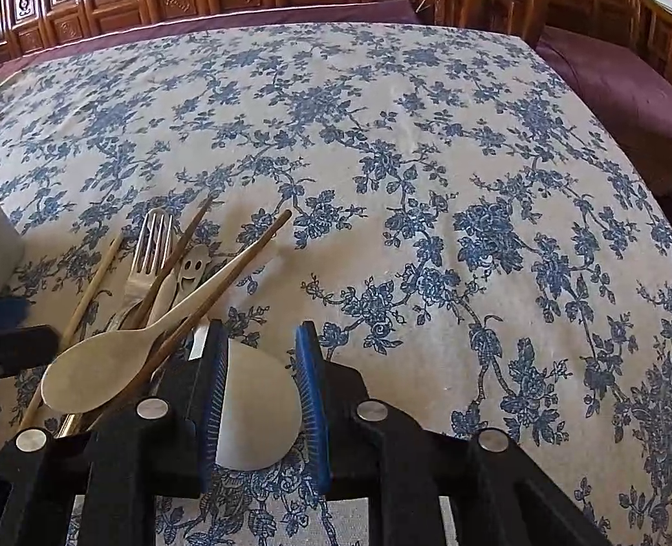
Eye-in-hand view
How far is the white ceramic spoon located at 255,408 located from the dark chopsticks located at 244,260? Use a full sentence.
Between the white ceramic spoon located at 255,408 and the dark chopsticks located at 244,260, the distance is 9.4 cm.
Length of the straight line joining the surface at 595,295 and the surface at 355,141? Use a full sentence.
From the surface at 595,295 to the surface at 355,141 it is 21.9 cm.
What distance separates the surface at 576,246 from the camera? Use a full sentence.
The estimated depth of the surface at 576,246 from the camera is 24.3 cm.
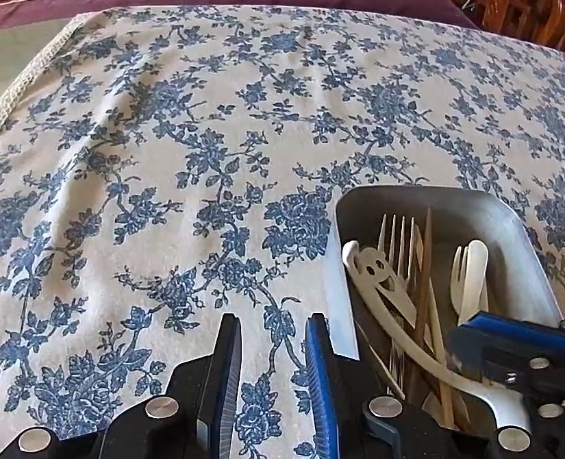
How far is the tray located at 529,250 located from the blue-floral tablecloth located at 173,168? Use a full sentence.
Between the tray located at 529,250 and the blue-floral tablecloth located at 173,168, the distance is 26.4 cm.
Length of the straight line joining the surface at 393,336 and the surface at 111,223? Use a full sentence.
From the surface at 393,336 to the surface at 111,223 it is 20.3 cm.
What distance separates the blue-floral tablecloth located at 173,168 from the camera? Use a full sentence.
The estimated depth of the blue-floral tablecloth located at 173,168 from the camera is 32.6 cm.
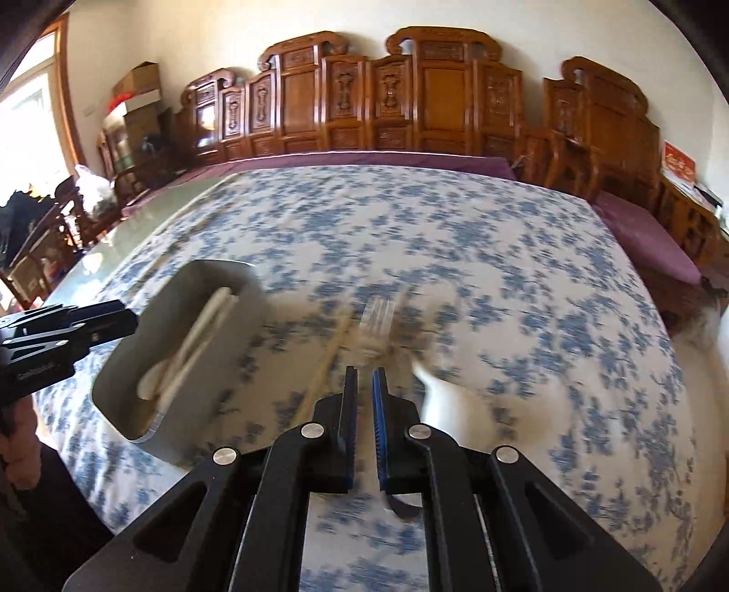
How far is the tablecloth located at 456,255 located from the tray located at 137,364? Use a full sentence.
Between the tablecloth located at 456,255 and the tray located at 137,364, the distance is 40.5 cm.
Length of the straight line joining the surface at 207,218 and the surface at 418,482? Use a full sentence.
From the surface at 207,218 to the surface at 418,482 it is 60.3 cm.
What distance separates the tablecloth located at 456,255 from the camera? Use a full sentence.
The estimated depth of the tablecloth located at 456,255 from the camera is 34.4 cm.
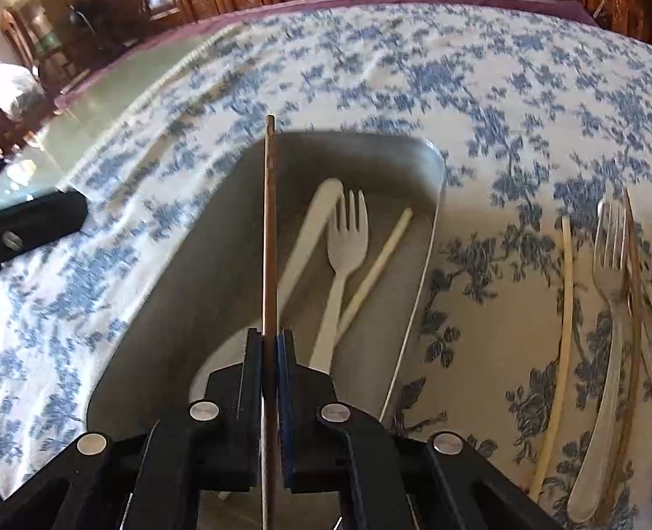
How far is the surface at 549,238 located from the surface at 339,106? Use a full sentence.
Between the surface at 549,238 and the surface at 339,106, the distance is 22.2 cm.
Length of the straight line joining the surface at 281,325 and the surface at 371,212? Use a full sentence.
From the surface at 281,325 to the surface at 371,212 it is 9.2 cm.
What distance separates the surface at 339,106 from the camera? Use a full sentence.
The estimated depth of the surface at 339,106 from the camera is 31.9 cm.
